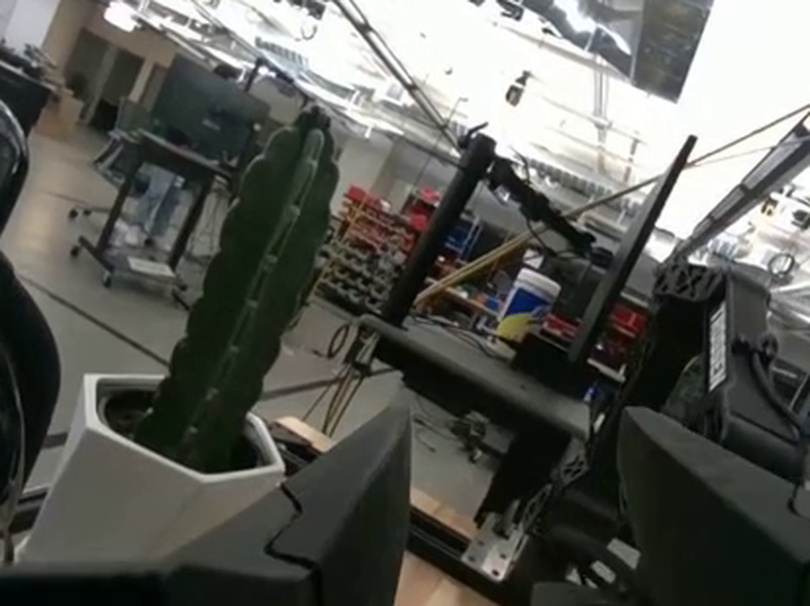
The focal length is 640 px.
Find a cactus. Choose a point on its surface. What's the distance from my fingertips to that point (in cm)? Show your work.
Where the fingertips would meet: pixel (519, 436), depth ≈ 11.0 cm
Cactus: pixel (261, 267), depth ≈ 39.2 cm
Forward = object depth - fingertip depth = 39.2 - 11.0 = 28.2 cm
Right of the fingertips ≈ -13.3 cm
Down from the fingertips ≈ -5.4 cm
Distance = sqrt(forward^2 + right^2 + down^2) = sqrt(28.2^2 + (-13.3)^2 + (-5.4)^2) = 31.6 cm
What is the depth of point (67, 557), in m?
0.385
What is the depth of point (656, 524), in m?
0.090
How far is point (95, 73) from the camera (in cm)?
436.4
